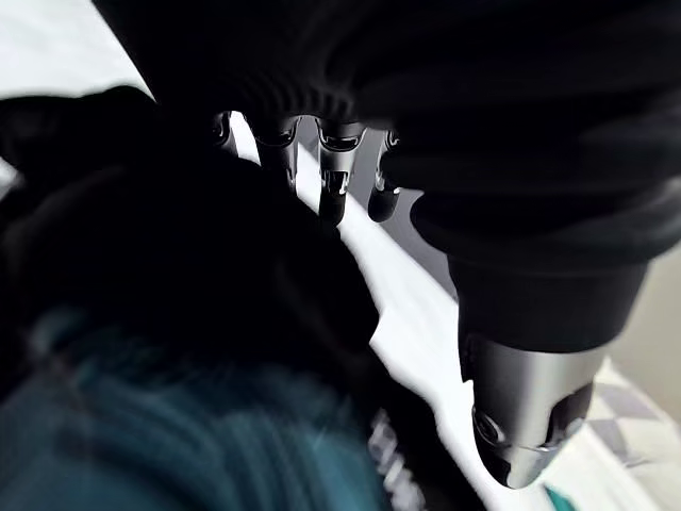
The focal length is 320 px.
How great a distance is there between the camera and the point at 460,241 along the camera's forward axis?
0.203ft

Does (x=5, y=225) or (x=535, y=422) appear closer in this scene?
(x=535, y=422)

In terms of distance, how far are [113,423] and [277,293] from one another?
60 mm

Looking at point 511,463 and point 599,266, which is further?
point 511,463

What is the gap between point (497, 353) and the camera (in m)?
0.072

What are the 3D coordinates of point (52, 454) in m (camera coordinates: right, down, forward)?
(-0.072, 0.045, 0.077)

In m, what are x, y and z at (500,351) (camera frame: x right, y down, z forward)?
(0.033, 0.019, 0.070)

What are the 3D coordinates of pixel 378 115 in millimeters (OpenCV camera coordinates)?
(6, -30, 65)

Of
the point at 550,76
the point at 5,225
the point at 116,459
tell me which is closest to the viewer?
the point at 550,76

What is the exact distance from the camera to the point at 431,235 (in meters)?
0.067

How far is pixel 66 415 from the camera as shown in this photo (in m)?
0.082

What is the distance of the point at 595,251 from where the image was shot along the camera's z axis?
5.1cm

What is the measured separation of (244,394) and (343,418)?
32mm

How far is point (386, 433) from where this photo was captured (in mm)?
108

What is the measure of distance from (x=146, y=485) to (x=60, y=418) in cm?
2.8

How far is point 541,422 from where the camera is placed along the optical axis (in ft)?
0.287

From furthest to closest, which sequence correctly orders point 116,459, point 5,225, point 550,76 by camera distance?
point 5,225 → point 116,459 → point 550,76

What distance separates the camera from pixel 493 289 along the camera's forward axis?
65 millimetres

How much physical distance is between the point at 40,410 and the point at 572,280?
0.408ft

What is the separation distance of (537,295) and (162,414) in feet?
0.323

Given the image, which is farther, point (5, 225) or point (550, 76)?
point (5, 225)

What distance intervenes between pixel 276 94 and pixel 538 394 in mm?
97

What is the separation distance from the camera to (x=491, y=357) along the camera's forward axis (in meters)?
0.078
